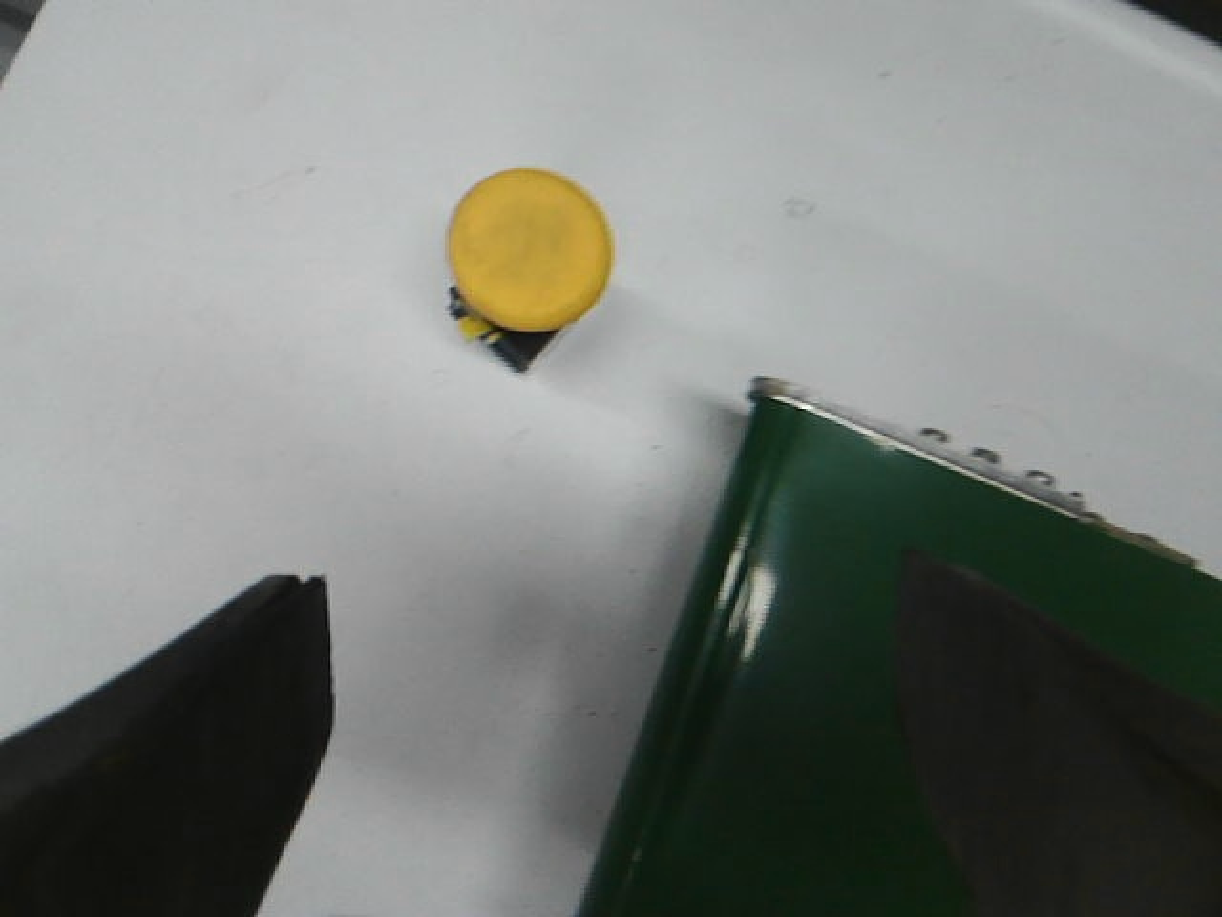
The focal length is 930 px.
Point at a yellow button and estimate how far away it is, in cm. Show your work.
Position in the image: (531, 247)
Edge pixels: (449, 250), (611, 250)
Apparent span = 611 - 449 = 162 px
True span ≈ 3.7 cm
Depth = focal length * true span / apparent span = 930 * 3.7 / 162 = 21.2 cm
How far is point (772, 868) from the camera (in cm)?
21.2
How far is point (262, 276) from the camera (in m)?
0.28
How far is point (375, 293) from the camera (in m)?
0.28
